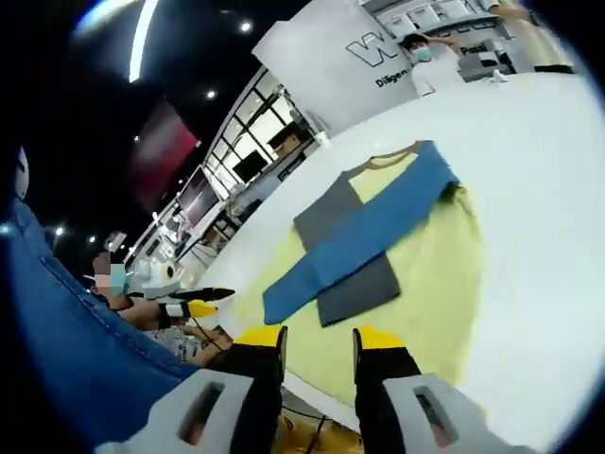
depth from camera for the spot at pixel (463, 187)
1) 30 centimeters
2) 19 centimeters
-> 2
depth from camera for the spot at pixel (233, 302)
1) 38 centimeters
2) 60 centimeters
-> 1
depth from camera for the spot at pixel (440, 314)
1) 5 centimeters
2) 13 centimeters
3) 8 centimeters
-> 2
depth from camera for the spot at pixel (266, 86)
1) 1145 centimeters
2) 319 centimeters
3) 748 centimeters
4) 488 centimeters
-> 2
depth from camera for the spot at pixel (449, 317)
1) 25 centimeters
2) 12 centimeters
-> 2
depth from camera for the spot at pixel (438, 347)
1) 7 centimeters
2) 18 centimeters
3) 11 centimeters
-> 3
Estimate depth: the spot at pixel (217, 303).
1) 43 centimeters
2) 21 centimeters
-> 1
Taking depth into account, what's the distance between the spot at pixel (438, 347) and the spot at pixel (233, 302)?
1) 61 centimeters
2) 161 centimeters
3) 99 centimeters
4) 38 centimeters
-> 4
